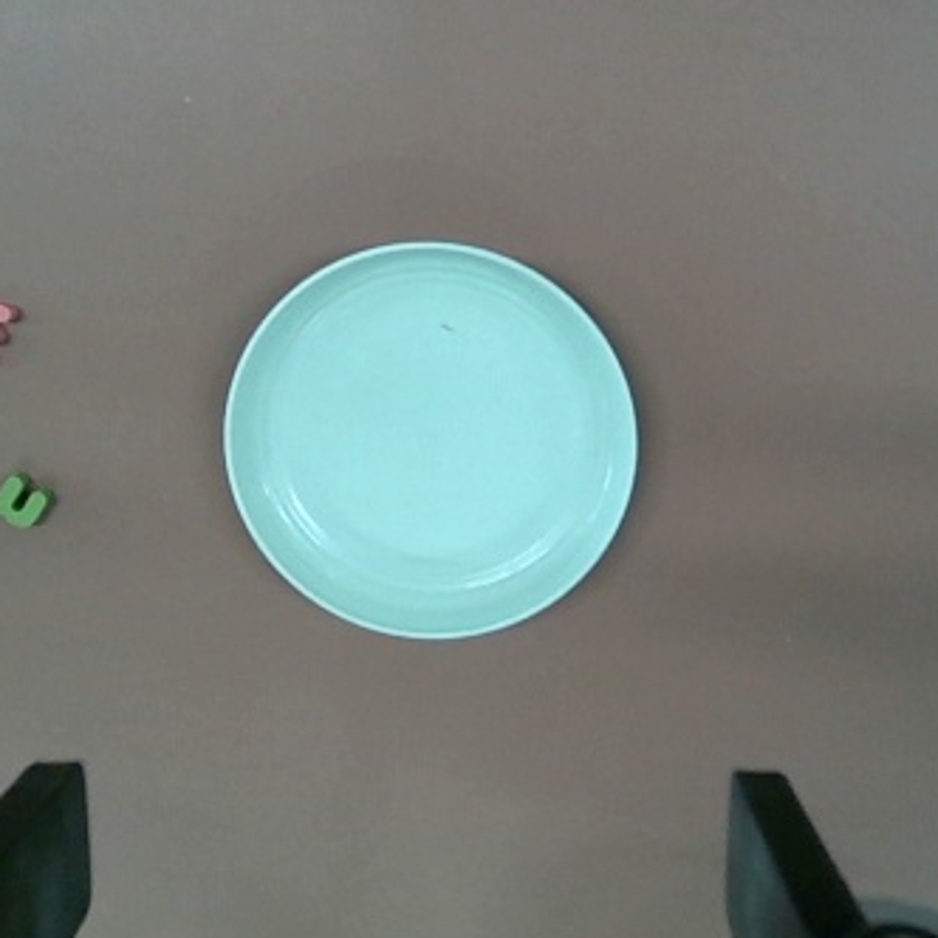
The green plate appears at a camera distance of 55 cm.
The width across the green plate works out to 20 cm.
